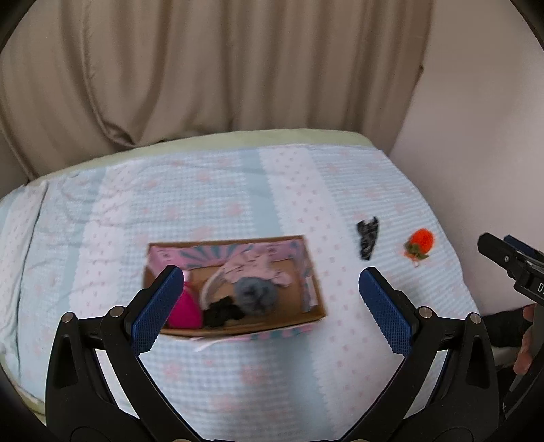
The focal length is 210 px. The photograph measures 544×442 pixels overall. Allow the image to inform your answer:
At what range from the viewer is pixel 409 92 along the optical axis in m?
0.683

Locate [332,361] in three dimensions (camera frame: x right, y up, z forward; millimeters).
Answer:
(121, -303, 325)

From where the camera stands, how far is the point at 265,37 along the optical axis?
0.543 meters

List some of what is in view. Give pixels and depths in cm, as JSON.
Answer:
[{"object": "orange plush fruit", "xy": [420, 243], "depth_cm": 45.5}, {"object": "magenta pouch", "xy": [185, 311], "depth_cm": 30.9}, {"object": "dark sock", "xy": [367, 238], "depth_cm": 48.7}, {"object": "bed", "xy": [238, 190], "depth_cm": 59.1}, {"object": "cardboard box", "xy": [234, 289], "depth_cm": 37.6}]

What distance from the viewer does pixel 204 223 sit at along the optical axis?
51.3 centimetres

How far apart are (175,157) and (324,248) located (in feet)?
1.849

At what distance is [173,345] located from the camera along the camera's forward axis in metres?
0.320

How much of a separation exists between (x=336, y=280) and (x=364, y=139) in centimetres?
70.0

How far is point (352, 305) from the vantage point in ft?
1.325

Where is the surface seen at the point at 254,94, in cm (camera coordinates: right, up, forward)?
(-6.7, 44.2, 71.6)

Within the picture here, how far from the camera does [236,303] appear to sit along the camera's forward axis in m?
0.375

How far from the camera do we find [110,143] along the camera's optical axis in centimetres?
64.7

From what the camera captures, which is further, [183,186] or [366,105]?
[366,105]

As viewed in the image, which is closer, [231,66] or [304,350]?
[304,350]

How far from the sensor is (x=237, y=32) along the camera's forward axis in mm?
527

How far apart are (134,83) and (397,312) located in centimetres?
82.5

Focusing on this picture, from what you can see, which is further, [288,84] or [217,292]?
[288,84]

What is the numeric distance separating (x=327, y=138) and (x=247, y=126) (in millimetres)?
337
